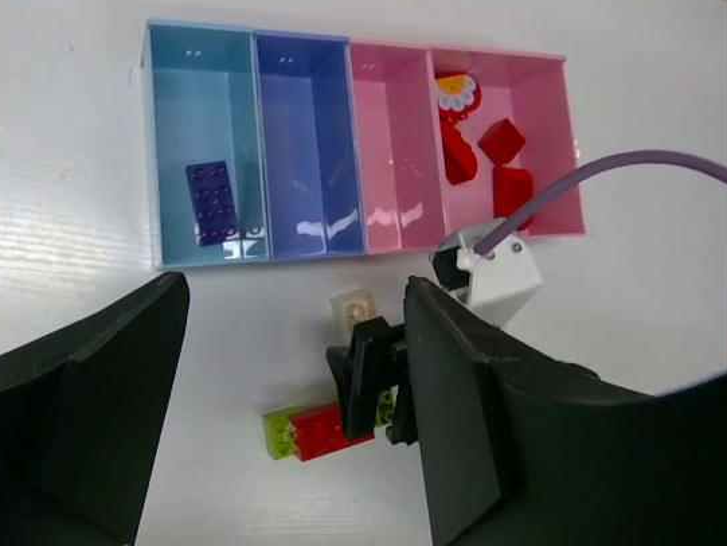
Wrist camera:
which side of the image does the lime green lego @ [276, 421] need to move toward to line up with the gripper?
Right
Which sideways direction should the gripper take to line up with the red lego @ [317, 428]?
Right
